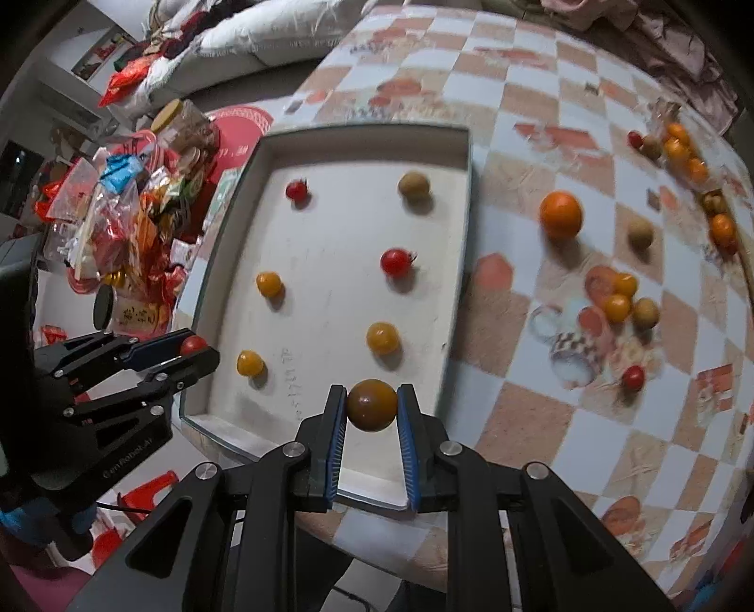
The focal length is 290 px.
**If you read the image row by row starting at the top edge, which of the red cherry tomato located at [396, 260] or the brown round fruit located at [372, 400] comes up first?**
The red cherry tomato.

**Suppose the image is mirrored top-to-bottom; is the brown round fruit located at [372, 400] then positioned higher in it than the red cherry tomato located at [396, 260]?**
Yes.

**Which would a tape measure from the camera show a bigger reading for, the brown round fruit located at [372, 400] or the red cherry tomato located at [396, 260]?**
The red cherry tomato.

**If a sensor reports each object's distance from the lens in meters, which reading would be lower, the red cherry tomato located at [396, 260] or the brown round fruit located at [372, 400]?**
The brown round fruit.

